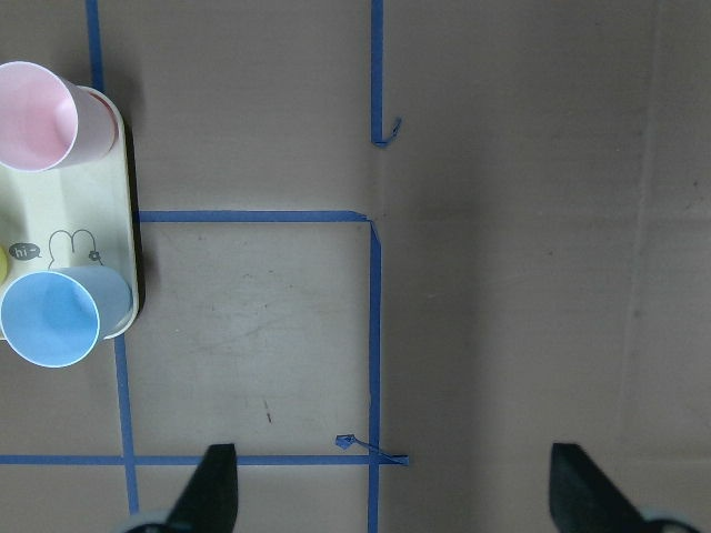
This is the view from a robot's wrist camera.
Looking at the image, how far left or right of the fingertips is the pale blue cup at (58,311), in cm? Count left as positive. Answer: 27.7
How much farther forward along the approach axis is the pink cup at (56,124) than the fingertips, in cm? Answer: 30.6
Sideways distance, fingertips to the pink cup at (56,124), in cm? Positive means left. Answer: 27.9
